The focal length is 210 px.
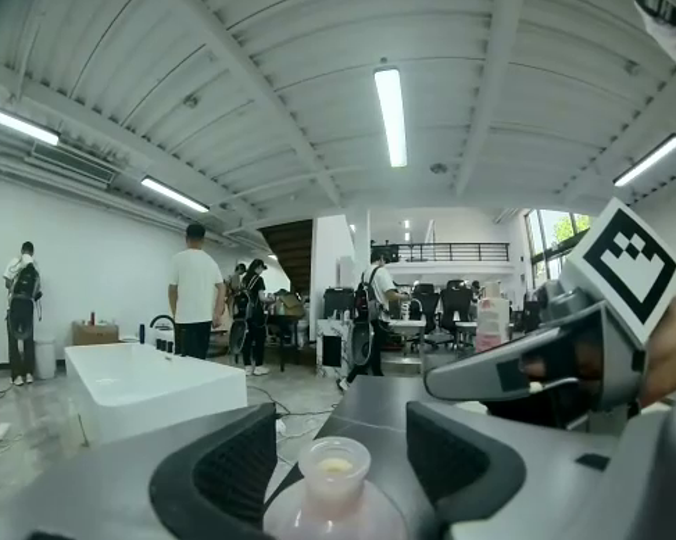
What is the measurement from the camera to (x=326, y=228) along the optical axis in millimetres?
4459

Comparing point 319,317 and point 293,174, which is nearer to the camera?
point 293,174

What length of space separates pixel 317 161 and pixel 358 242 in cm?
142.4

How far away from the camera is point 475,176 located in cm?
281.1

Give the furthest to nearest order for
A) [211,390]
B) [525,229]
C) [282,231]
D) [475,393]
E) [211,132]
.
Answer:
[525,229]
[282,231]
[211,132]
[211,390]
[475,393]

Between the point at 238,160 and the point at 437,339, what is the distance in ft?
14.14

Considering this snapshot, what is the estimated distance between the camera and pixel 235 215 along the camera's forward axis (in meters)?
4.26

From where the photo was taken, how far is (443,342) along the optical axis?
3.30 metres

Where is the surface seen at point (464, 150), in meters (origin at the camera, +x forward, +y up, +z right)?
(2.318, 1.583, 1.589)

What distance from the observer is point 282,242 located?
4904mm

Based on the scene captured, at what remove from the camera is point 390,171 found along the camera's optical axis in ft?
9.87

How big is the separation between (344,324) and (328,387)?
891 millimetres

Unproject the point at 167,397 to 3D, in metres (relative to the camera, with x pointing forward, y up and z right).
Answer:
(0.658, -0.522, -0.747)

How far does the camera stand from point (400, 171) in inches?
117.40

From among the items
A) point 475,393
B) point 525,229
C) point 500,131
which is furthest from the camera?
point 525,229

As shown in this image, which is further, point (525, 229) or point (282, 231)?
point (525, 229)

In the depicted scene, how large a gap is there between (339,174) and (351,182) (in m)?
0.30

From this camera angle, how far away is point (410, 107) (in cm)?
188.2

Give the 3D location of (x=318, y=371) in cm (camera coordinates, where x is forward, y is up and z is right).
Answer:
(283.3, -147.6, -29.4)

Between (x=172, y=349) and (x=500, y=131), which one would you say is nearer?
(x=172, y=349)

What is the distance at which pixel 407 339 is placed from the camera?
131.37 inches

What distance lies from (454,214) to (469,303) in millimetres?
4145

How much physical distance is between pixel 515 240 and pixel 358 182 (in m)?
6.24
